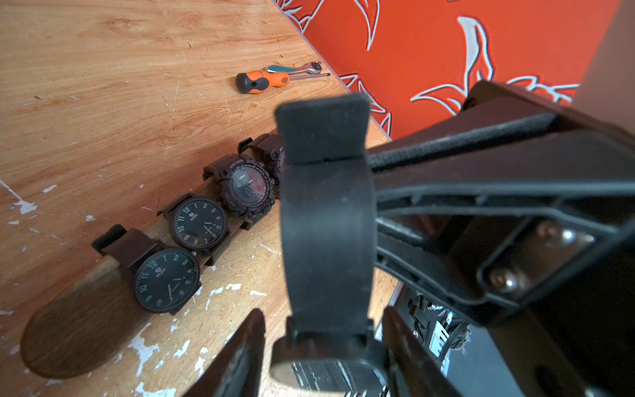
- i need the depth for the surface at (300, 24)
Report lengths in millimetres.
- ~648 millimetres
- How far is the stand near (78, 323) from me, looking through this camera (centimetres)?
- ~12.9 centimetres
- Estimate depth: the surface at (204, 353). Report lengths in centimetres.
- ~21.2 centimetres
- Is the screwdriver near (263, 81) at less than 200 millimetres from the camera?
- No
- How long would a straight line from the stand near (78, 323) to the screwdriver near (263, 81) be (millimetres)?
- ~357 millimetres
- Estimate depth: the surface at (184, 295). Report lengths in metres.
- ~0.162 metres
